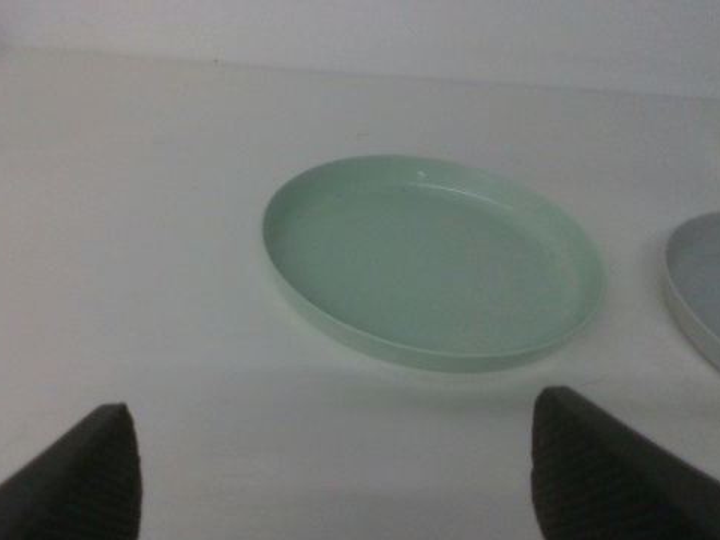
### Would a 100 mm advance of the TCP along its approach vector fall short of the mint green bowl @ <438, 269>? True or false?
true

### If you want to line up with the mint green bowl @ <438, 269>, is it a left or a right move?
I'm going with right.

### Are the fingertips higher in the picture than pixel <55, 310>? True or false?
False.

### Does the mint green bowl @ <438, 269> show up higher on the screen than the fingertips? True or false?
True.

